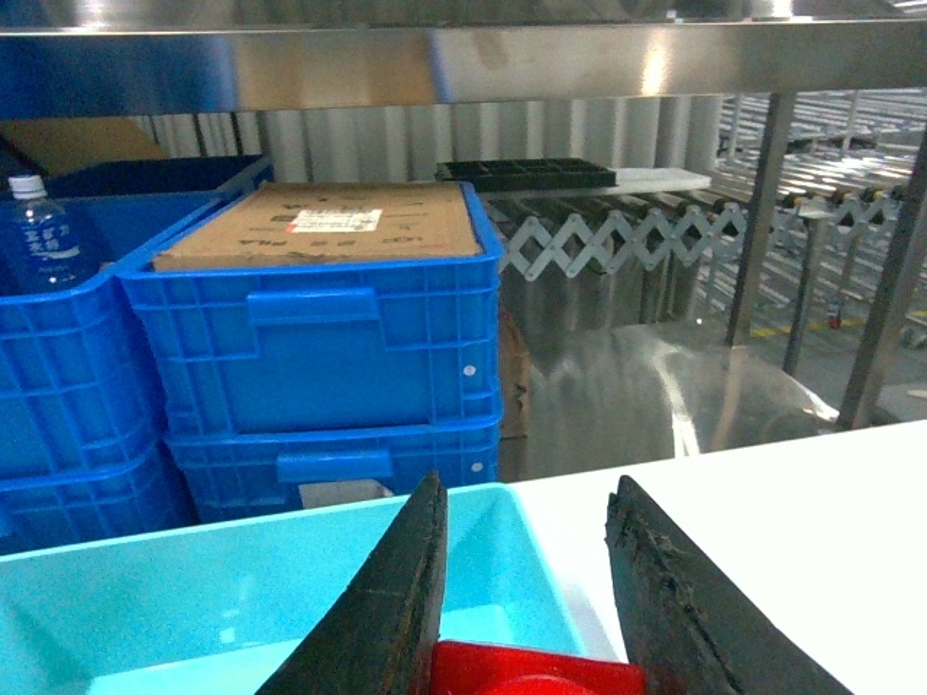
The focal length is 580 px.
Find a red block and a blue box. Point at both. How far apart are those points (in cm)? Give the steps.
Red block: pixel (465, 669), depth ≈ 7.7 cm
Blue box: pixel (384, 343), depth ≈ 50.2 cm
Offset across the image ≈ 9.3 cm
Depth offset = 50.2 − 7.7 = 42.5 cm
Straight-line distance = √(offset across the image² + depth offset²) = √(9.3² + 42.5²) = 43.5 cm
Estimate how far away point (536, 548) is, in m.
0.323
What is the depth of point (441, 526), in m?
0.093
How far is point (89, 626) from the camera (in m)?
0.357
